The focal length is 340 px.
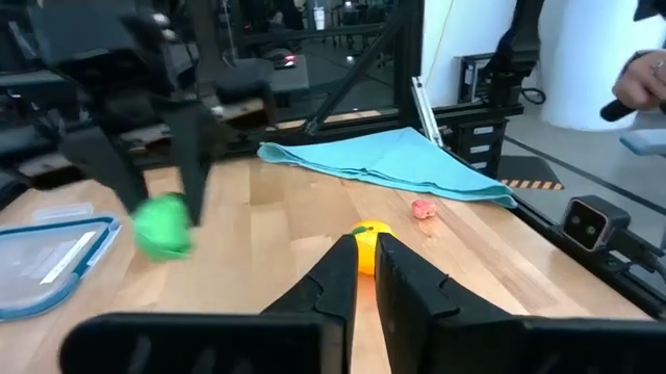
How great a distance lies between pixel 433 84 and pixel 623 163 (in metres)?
1.769

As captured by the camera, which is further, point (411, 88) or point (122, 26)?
point (411, 88)

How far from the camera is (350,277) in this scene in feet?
0.241

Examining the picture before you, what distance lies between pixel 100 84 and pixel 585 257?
0.442 meters

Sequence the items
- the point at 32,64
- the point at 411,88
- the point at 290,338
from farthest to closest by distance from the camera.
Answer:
1. the point at 32,64
2. the point at 411,88
3. the point at 290,338

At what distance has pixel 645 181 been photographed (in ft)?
7.104

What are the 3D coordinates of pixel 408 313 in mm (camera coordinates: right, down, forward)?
(15, 26, 71)

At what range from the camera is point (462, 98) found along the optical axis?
3.558 meters

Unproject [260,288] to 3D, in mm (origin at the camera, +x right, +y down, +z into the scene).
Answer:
(-76, 99, 339)

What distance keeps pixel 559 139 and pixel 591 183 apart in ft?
2.718

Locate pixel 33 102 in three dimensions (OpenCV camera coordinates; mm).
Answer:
(-794, -232, 875)

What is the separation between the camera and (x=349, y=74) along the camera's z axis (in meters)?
0.634

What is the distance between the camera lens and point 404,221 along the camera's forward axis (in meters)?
0.425

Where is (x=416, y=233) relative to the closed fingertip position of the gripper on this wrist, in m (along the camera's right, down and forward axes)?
(0.086, 0.032, 0.294)

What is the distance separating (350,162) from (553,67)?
3242 millimetres

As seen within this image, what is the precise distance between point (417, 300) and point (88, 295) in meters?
0.398

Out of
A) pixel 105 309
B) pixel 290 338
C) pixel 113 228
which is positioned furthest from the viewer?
pixel 113 228

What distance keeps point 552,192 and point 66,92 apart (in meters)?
2.418

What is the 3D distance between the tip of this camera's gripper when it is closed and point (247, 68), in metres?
0.182

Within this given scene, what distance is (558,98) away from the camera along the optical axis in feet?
9.975

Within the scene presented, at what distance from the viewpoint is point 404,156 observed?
58.1cm

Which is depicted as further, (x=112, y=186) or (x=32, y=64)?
(x=32, y=64)

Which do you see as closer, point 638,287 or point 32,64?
point 638,287

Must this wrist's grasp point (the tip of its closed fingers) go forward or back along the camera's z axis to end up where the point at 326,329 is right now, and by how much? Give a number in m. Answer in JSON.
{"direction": "back", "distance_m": 0.075}

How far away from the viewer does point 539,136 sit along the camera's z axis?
2939 millimetres

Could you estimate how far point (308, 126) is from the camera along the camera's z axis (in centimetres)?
66.9

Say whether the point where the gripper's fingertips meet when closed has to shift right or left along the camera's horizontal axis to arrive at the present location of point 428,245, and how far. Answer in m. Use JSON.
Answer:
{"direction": "right", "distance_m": 0.094}
